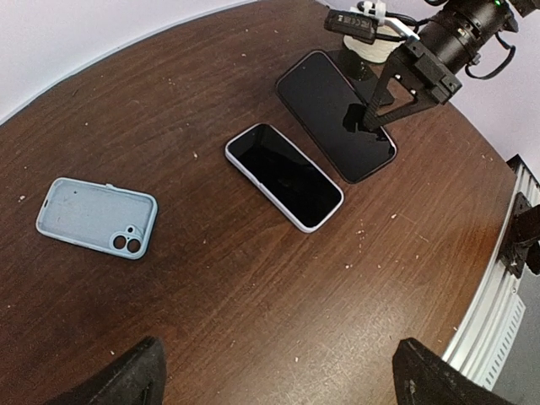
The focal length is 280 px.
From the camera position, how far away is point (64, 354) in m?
0.221

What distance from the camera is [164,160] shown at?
1.095 feet

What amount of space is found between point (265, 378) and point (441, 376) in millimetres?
241

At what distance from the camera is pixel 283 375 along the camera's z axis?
0.864 feet

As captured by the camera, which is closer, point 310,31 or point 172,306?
point 172,306

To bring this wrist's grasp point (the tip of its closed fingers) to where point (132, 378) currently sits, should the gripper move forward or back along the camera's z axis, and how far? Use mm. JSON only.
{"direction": "back", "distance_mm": 24}

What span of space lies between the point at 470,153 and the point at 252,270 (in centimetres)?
47.2

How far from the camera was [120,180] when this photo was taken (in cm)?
31.2

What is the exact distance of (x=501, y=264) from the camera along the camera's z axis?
14.80 inches

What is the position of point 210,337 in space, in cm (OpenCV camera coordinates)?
(-6.8, 12.9, 26.6)

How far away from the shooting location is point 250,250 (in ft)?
1.021

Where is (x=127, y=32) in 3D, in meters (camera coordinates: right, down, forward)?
(-0.277, -0.330, 0.406)

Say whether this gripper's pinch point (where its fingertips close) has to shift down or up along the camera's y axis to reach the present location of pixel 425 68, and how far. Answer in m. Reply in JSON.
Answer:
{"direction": "up", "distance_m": 0.179}

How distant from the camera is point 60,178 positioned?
289 millimetres

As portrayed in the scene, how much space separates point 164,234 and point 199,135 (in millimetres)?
140

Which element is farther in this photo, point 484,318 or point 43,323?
point 484,318

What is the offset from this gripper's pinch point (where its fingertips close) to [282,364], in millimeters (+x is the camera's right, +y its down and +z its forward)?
(4, 107, 175)

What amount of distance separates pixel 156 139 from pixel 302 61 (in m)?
0.208

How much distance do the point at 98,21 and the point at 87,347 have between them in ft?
1.613

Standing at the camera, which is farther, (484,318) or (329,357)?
(484,318)

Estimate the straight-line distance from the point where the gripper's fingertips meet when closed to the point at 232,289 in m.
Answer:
0.205

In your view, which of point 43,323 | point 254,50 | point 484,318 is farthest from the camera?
point 254,50

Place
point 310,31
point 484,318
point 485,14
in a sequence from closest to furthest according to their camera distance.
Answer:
1. point 485,14
2. point 484,318
3. point 310,31

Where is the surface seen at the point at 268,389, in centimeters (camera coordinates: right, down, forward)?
(-0.9, 18.4, 25.5)

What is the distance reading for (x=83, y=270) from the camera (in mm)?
262

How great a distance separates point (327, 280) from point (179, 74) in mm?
372

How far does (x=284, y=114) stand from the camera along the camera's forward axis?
1.307ft
